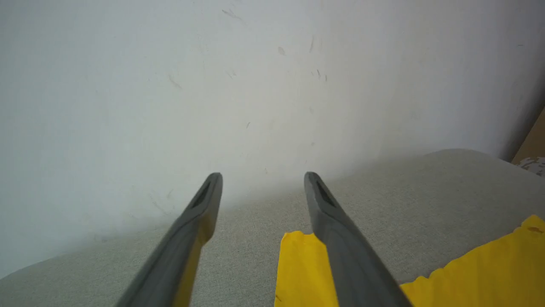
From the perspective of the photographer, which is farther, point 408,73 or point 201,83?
point 408,73

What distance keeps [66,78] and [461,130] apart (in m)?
0.987

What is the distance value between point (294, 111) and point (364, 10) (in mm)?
234

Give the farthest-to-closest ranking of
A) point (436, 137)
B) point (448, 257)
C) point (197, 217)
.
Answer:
point (436, 137) > point (448, 257) > point (197, 217)

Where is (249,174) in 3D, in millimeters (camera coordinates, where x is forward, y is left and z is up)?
(512, 51, -61)

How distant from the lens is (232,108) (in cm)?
42.4

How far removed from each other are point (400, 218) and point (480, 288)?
0.121 m

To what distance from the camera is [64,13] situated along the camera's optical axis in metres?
0.290

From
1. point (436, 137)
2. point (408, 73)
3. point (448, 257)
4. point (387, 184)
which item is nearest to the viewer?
point (448, 257)

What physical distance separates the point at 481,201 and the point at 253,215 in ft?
1.301

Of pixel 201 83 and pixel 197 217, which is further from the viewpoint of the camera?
pixel 201 83

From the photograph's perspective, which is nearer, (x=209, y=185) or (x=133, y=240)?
(x=209, y=185)

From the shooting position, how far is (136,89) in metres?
0.364

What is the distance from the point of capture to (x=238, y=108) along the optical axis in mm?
426

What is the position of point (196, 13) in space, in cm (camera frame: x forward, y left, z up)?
(33.3, 11.8, 21.9)

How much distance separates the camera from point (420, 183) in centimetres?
40.5

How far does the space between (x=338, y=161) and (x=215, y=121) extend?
0.339 m

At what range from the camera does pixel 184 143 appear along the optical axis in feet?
1.424

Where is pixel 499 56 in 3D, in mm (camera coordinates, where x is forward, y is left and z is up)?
(540, -633, 259)

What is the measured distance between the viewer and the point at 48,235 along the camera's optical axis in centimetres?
45.8

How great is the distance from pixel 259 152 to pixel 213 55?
22.3 centimetres

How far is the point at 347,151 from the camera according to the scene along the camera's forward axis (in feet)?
1.835

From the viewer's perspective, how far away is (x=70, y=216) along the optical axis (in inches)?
17.76
